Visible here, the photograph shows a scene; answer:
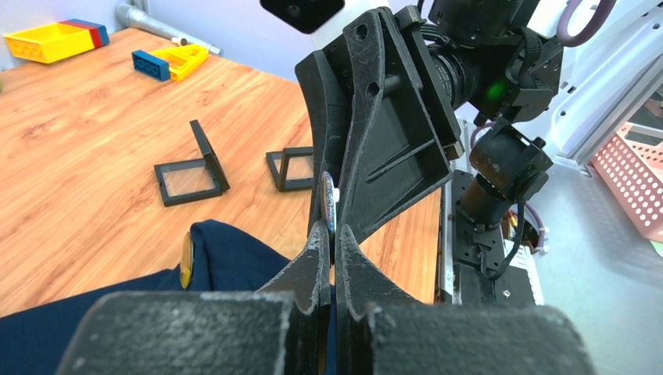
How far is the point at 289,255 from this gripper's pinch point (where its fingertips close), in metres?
0.254

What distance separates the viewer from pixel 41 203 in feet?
1.205

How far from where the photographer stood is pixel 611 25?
553 mm

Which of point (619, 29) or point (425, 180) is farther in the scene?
point (619, 29)

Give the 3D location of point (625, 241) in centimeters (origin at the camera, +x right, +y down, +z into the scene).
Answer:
(47.5, 8.3, 55.1)

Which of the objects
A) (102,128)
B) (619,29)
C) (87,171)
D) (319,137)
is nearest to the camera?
(319,137)

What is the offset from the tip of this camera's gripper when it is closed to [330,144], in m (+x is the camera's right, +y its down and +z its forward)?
(-0.003, -0.043, 0.044)

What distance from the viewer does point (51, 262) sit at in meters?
0.324

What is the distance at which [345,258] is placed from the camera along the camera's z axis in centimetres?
10.1

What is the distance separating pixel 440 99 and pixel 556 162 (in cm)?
64.9

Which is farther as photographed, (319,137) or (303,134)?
(303,134)

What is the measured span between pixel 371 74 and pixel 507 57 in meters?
0.150

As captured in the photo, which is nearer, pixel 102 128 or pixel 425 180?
pixel 425 180

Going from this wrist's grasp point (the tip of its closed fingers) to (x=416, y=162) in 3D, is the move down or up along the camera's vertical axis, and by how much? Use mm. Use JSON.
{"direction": "up", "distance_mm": 33}

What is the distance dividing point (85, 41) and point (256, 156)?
0.405m

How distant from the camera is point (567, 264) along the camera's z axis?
48.2cm

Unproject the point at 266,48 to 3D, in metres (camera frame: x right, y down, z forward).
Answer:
(-0.156, -0.312, 0.737)

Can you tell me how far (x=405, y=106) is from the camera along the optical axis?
0.596 ft

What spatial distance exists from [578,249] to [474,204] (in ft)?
0.634

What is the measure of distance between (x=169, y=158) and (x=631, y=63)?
76.7 cm

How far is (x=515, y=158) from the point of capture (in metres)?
0.406

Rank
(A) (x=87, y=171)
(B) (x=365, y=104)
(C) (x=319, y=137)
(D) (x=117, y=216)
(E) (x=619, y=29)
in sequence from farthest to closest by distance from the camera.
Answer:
1. (E) (x=619, y=29)
2. (A) (x=87, y=171)
3. (D) (x=117, y=216)
4. (C) (x=319, y=137)
5. (B) (x=365, y=104)

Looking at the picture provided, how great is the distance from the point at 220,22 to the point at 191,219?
521 millimetres

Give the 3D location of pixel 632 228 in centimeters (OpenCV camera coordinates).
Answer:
(51.5, 6.7, 58.4)

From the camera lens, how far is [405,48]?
0.587ft

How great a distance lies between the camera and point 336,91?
20.7 cm

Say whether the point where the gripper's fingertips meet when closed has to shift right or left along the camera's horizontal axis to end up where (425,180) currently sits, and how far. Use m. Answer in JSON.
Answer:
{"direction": "right", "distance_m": 0.051}
